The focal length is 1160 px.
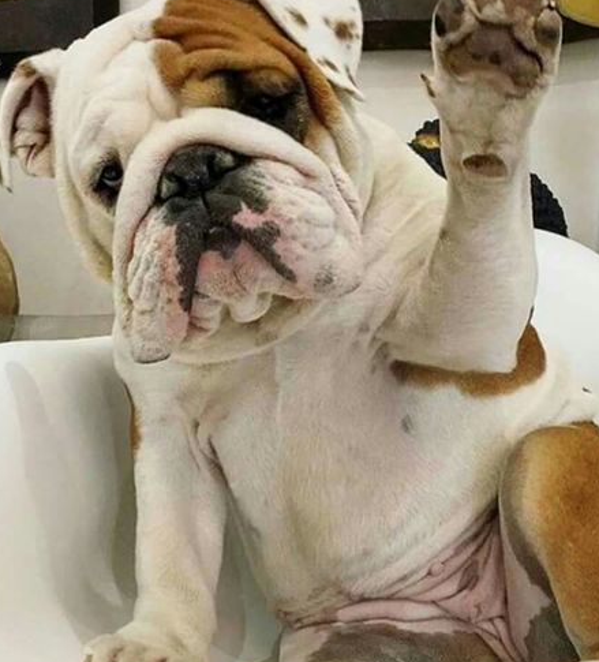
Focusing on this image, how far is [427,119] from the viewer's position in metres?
1.92

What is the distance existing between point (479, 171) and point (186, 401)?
1.18 feet

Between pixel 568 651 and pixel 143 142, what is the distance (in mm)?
534

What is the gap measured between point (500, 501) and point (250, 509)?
0.22 m

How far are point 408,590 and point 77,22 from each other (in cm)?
132

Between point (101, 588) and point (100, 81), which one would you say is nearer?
point (100, 81)

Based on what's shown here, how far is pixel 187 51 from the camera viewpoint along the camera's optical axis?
2.88ft

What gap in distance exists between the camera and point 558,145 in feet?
5.99

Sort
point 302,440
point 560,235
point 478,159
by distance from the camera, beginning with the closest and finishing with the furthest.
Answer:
1. point 478,159
2. point 302,440
3. point 560,235

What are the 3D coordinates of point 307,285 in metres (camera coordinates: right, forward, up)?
(0.01, 0.84, 0.03)

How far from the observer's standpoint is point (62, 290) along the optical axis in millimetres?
2131

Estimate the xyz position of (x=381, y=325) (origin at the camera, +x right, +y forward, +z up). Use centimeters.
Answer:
(7, 99, 0)

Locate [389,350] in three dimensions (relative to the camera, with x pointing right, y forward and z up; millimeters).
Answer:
(78, 1011, -17)

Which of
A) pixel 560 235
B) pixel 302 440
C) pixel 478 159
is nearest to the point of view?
pixel 478 159

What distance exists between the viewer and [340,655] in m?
0.98

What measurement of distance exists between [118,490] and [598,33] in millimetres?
1030

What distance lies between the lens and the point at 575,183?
182cm

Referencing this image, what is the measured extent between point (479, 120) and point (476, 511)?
15.6 inches

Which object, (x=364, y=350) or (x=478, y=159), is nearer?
(x=478, y=159)

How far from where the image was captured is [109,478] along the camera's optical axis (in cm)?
115

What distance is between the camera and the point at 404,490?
1.03m

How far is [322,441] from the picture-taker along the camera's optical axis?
1.01 m
